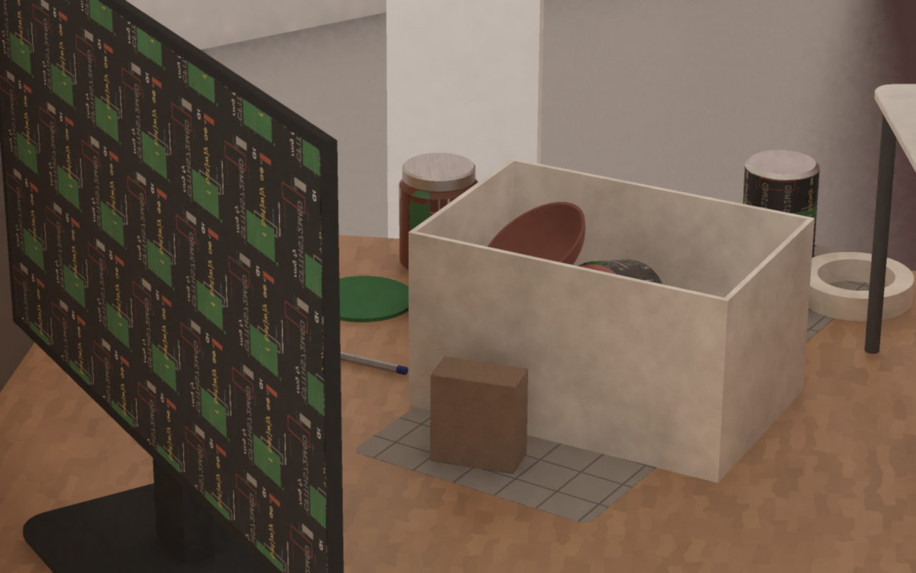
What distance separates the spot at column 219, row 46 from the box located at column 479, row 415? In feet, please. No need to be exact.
13 ft
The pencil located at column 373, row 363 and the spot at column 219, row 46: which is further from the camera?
The spot at column 219, row 46
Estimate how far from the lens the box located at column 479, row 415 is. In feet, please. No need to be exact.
7 ft
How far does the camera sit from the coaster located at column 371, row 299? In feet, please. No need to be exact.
8 ft
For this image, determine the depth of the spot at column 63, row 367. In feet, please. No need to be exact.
7 ft
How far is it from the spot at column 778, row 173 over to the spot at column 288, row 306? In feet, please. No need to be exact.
3 ft
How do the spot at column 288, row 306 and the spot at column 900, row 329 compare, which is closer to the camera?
The spot at column 288, row 306
